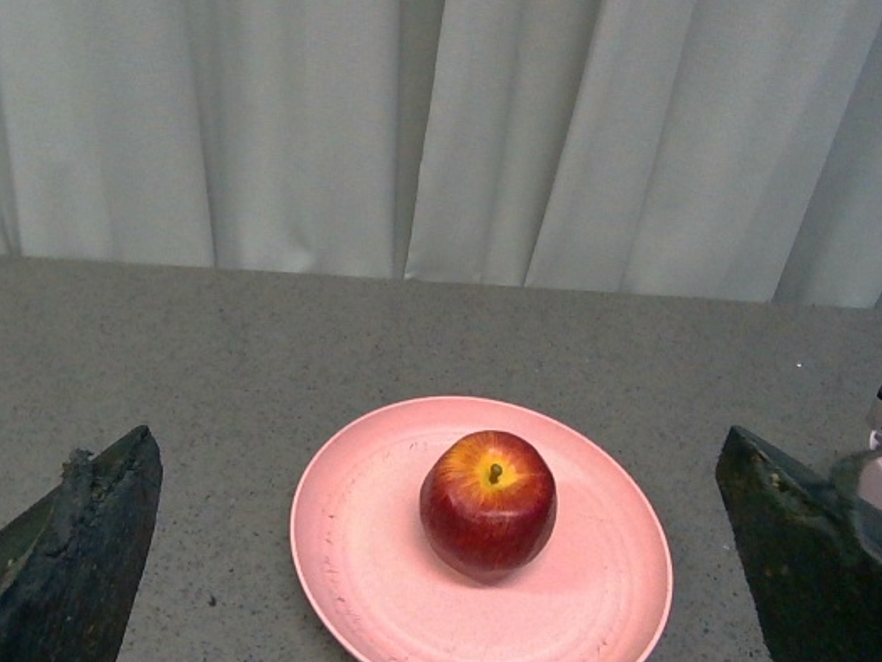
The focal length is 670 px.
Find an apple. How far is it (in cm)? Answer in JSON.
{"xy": [489, 493], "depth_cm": 37.0}
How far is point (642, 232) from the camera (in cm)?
67.8
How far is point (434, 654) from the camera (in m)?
0.363
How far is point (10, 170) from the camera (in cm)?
66.9
